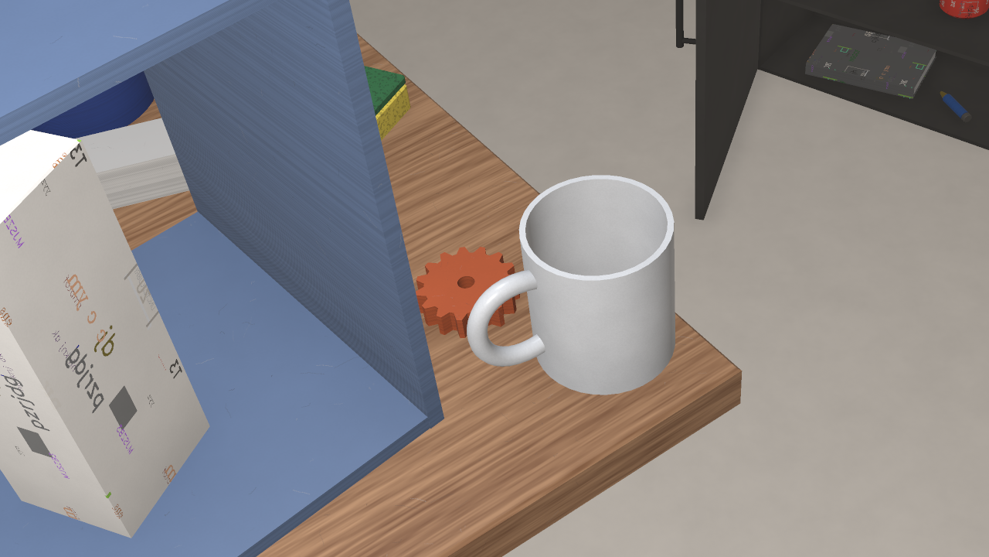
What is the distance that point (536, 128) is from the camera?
2131 mm

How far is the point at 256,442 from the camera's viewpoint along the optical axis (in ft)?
1.96

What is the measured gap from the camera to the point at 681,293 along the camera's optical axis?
181.2 cm

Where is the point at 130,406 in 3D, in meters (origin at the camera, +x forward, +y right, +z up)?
(0.544, -0.163, -0.057)

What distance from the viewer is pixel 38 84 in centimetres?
38.1

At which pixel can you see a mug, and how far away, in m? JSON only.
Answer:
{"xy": [590, 312], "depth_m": 0.564}

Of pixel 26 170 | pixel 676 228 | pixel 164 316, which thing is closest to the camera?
pixel 26 170

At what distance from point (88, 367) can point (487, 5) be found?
6.590 ft

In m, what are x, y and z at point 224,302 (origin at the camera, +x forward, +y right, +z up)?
(0.670, -0.149, -0.013)

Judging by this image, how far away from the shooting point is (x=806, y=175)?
6.448 feet

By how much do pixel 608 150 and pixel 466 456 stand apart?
1.52 meters

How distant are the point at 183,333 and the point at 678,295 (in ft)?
4.05

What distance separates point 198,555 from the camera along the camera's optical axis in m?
0.56

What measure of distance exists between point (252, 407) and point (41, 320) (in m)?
0.15

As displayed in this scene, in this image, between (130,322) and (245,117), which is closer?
(130,322)

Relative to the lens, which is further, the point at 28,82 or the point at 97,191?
the point at 97,191

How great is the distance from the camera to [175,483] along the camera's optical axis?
1.921ft

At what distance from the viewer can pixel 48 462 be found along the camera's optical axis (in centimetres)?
54.1
